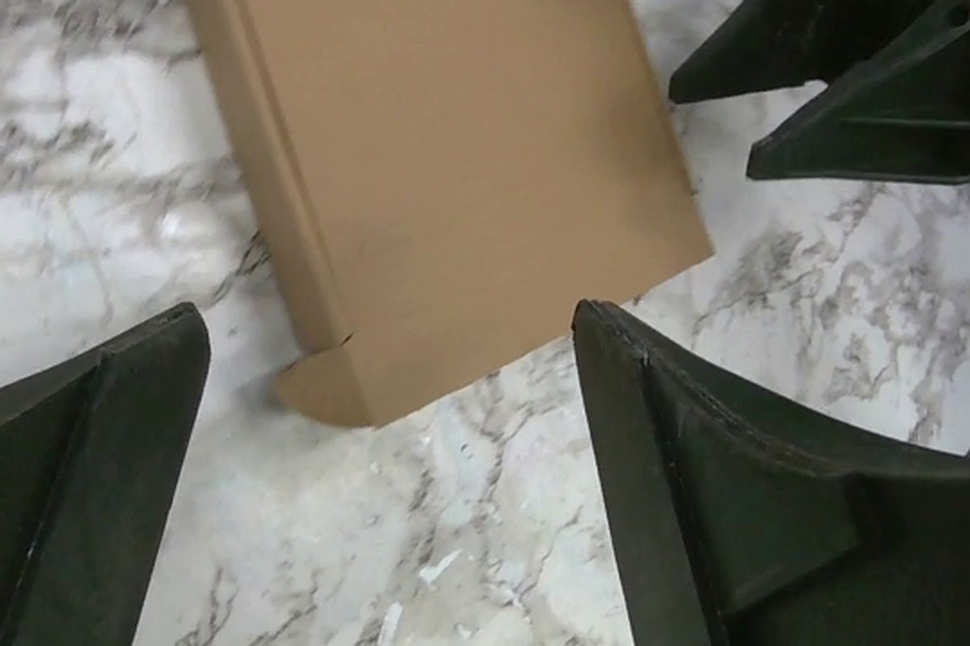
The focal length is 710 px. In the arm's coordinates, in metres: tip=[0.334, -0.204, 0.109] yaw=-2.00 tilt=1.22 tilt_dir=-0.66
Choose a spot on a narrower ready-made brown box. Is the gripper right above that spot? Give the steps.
Narrower ready-made brown box: pixel (447, 123)
Spot straight below the gripper: (235, 358)
Error right in the image ≈ 0.059 m
Error up in the image ≈ 0.083 m
Image right, in the arm's axes = (cos(yaw), sin(yaw)) = (cos(-2.00), sin(-2.00)) = (-0.416, -0.909)
Image up, in the arm's axes = (-sin(yaw), cos(yaw)) = (0.909, -0.416)
Move = error right * image right + error up * image up = 0.059 * (-0.416, -0.909) + 0.083 * (0.909, -0.416) = (0.051, -0.088) m
Goal = tip + move = (0.334, -0.204) + (0.051, -0.088) = (0.385, -0.292) m
Length of the move = sqrt(0.051^2 + (-0.088)^2) = 0.102 m
Lined up (within 0.02 m)? 0.102 >= 0.02, so no
